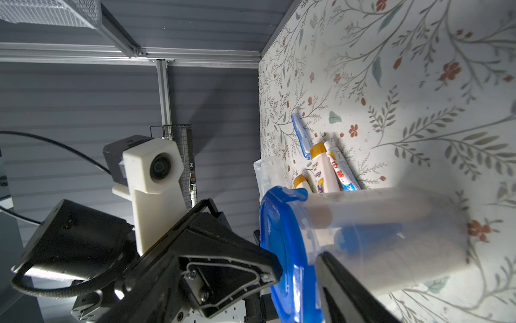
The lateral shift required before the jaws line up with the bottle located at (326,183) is 11.4 cm to the right.
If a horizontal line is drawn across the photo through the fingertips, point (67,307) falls below it.
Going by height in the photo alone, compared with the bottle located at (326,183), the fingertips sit lower.
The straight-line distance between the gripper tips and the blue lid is 3.9 cm.
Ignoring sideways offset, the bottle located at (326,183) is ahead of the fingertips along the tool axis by 16.7 cm.
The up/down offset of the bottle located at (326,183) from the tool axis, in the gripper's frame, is 6.5 cm down.
